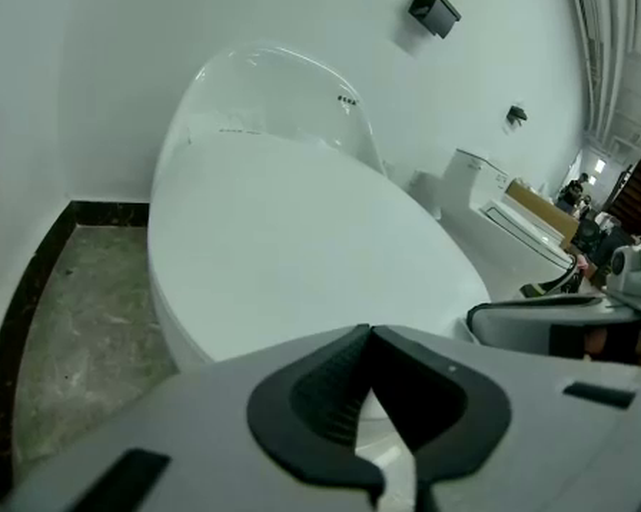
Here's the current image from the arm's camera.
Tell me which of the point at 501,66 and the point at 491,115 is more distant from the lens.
The point at 491,115.
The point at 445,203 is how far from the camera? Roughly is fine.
~88 cm.
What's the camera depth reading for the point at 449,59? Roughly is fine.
~59 cm.
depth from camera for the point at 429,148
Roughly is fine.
~91 cm.
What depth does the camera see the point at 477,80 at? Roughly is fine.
~69 cm.
